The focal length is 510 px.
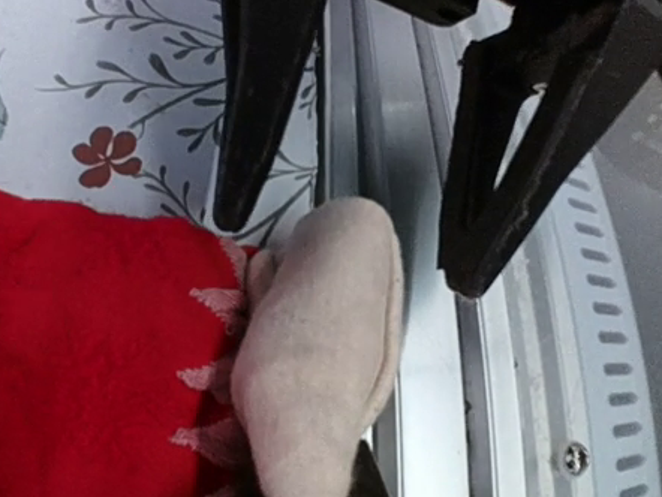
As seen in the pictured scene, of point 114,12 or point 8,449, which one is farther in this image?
point 114,12

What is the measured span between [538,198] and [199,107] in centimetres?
9.3

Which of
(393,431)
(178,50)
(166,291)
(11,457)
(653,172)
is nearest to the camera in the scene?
(11,457)

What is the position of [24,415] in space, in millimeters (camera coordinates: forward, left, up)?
(78, 55, -31)

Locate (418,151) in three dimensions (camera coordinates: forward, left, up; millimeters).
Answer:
(163, -29, 31)

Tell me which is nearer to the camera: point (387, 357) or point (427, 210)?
point (387, 357)

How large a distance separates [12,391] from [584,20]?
0.137m

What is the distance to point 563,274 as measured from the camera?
0.542 feet

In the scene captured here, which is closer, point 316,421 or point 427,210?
point 316,421

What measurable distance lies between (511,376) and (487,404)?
1.2 cm

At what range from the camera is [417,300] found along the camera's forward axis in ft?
0.455

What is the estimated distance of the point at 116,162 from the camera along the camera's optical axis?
119 mm

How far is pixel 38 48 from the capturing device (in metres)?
0.122

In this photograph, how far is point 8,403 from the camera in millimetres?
77

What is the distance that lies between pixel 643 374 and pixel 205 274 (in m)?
0.159

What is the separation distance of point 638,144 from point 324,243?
0.716 ft

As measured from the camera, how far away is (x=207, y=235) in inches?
4.27

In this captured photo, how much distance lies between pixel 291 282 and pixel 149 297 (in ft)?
0.092

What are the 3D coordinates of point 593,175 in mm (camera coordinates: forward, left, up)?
(200, -114, 29)

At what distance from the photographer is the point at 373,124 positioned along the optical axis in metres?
0.160

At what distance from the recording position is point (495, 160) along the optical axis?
12.9 cm

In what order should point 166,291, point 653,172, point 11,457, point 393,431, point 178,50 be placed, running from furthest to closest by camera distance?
point 653,172 > point 178,50 > point 393,431 > point 166,291 > point 11,457

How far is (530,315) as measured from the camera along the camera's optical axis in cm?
15.1
